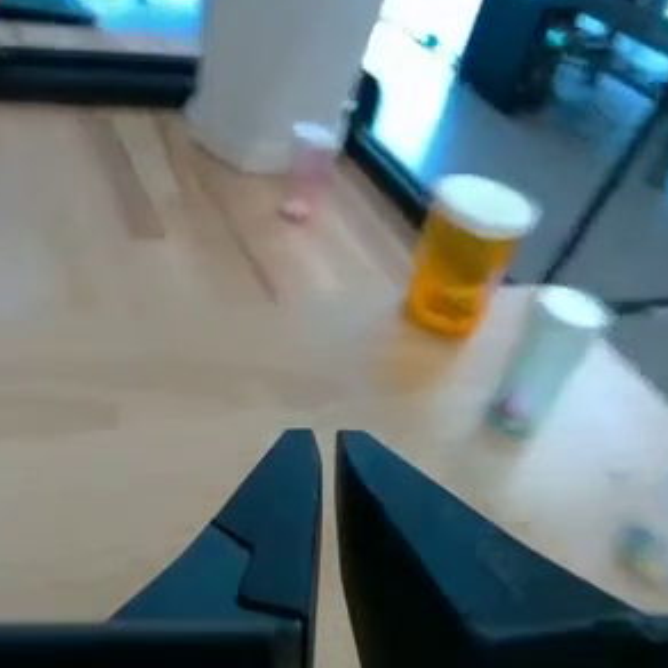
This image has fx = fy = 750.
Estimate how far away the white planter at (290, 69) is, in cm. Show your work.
True size ≈ 11.1 cm
Edge pixels: (203, 50), (355, 84)
Size in pixels = √((355 − 203)² + (84 − 50)²) = 156 px
Depth = focal length × true size ÷ size in pixels = 750 × 11.1 ÷ 156 = 53.4 cm
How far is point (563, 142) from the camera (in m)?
3.17
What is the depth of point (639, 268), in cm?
240.0
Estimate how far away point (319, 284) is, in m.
0.45
